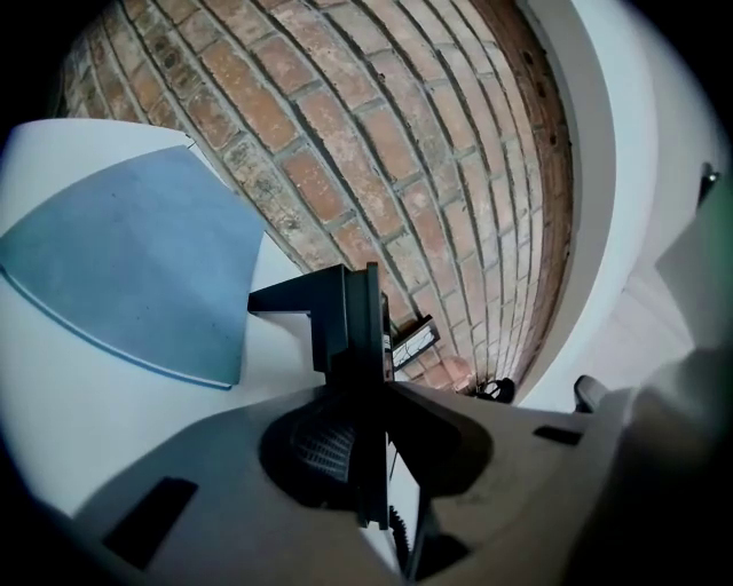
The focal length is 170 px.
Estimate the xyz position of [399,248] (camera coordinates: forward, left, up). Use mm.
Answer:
(282, -53, 74)

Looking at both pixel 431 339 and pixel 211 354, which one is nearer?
pixel 211 354

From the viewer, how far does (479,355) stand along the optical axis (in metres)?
0.56

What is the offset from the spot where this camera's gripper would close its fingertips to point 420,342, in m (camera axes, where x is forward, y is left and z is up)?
(0.282, -0.119, -0.066)

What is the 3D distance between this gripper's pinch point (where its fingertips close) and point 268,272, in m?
0.17

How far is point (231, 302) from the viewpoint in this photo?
0.367ft

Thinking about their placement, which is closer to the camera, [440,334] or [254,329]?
[254,329]

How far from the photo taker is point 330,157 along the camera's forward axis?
189 mm

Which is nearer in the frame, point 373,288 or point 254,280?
point 373,288

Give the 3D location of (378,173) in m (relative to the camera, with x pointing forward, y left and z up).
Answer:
(0.212, -0.015, 0.167)

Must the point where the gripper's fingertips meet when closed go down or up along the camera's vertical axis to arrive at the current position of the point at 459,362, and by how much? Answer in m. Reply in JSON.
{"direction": "down", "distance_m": 0.127}

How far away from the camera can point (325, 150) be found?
183 millimetres

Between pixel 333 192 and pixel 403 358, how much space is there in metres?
0.38

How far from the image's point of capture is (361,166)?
203 mm

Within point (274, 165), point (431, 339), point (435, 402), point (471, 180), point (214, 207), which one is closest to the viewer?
point (435, 402)

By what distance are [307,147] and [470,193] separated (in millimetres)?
264

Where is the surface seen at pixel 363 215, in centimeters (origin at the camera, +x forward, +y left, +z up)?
(24.2, 0.6, 11.4)

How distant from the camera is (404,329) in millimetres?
389

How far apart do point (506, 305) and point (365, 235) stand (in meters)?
0.47

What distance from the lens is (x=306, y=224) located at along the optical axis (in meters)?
0.23

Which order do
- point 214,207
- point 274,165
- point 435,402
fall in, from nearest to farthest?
1. point 435,402
2. point 214,207
3. point 274,165

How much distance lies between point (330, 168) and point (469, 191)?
0.23 metres

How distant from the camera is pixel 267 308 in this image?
121 mm

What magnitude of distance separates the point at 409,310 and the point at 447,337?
0.18 meters

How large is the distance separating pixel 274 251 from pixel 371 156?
18.9 centimetres

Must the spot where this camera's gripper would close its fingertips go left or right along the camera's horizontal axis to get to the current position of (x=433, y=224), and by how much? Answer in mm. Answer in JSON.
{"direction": "right", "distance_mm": 103}

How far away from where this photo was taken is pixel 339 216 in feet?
0.77
